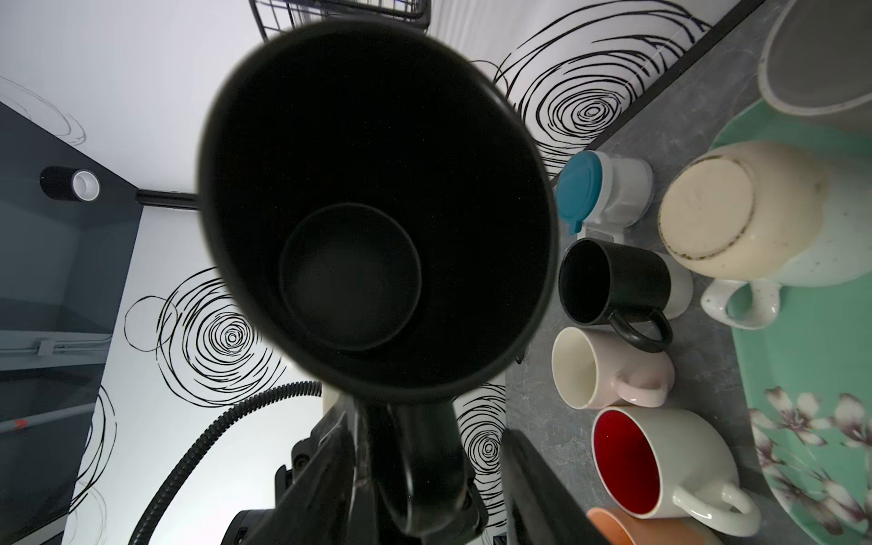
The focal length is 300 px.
The cream mug seen at 736,212, as compared with the pink mug seen at 604,368, is found further to the right in the image.
Compared with the jaws, the red-lined mug seen at 661,458 is further to the right in the image.
toward the small black mug seen at 613,283, the camera-relative depth direction for the cream mug seen at 736,212: farther
Decreasing the gripper's distance from the teal-lidded jar seen at 600,189 requires a lateral move to the right.
the pink mug seen at 604,368 is the destination; in depth from the camera, the cream mug seen at 736,212 goes farther
The small black mug seen at 613,283 is, relative to the gripper in this image, on the right.
toward the cream mug seen at 736,212, the camera-relative depth direction for the teal-lidded jar seen at 600,189: closer
The small black mug seen at 613,283 is the target; the vertical direction the teal-lidded jar seen at 600,189 needs to travel in the image is down.
